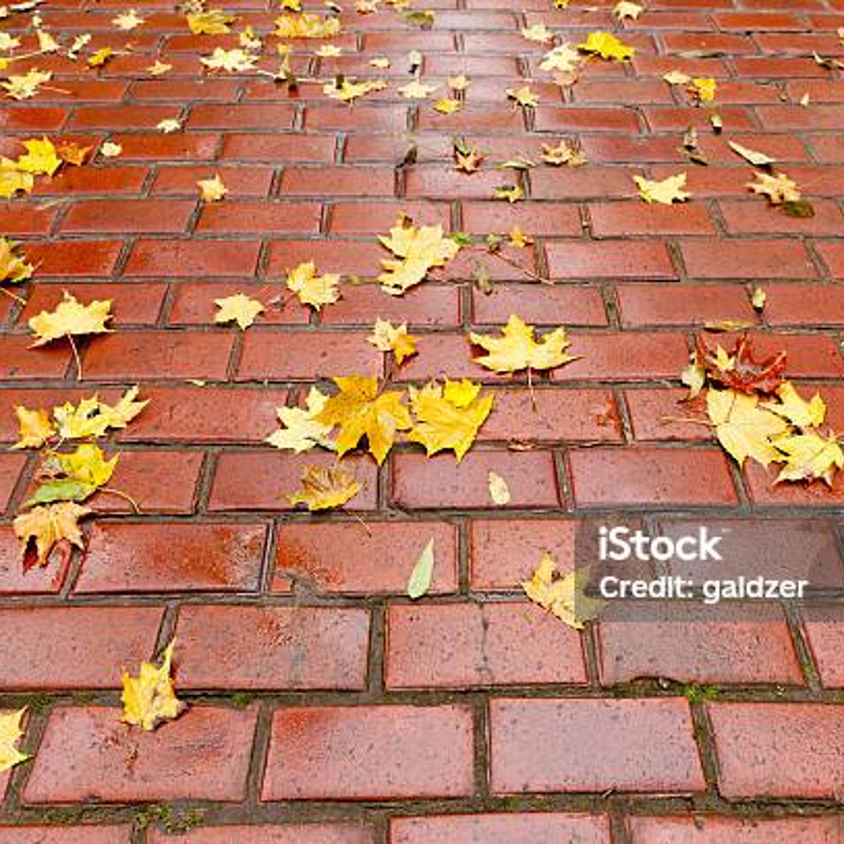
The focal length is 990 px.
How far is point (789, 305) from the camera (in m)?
1.268
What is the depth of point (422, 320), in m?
1.243
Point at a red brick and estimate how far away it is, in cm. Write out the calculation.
Pixel: (142, 757)
Edges: (34, 764), (249, 751)
Size in pixels = sqrt((249 - 34)^2 + (764 - 751)^2) = 215 px
Physical size ≈ 19.3 cm
Distance from the camera = focal length * physical size / size in pixels = 990 * 19.3 / 215 = 88.9 cm
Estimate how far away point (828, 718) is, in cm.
91.3
